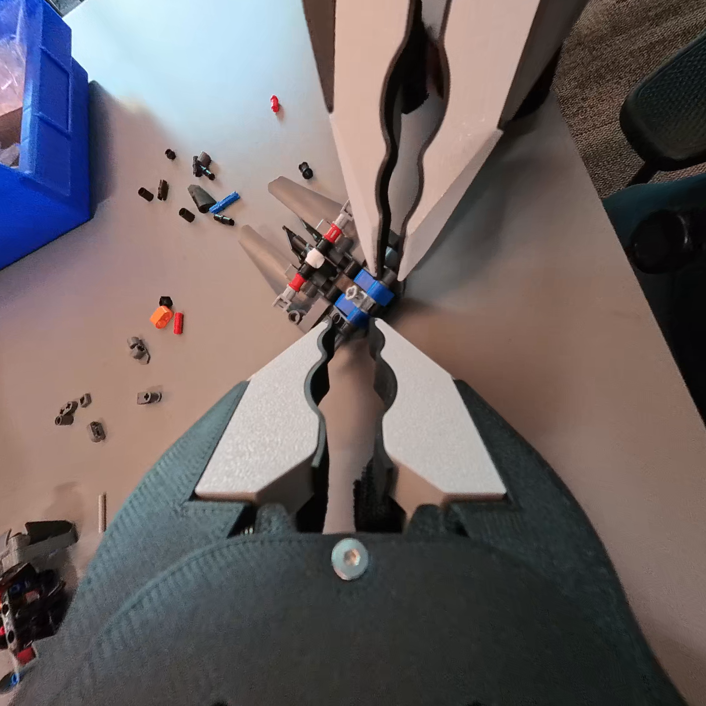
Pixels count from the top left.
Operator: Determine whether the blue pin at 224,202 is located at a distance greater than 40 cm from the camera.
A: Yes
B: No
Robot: B
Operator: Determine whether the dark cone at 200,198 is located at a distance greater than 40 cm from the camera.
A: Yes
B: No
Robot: B
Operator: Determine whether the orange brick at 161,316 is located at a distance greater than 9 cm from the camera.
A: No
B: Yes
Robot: B
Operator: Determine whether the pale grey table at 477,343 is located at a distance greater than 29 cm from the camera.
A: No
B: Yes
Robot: A
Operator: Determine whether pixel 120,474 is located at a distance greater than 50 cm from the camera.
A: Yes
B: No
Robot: B
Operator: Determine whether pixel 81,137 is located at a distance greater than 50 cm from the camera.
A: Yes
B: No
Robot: B
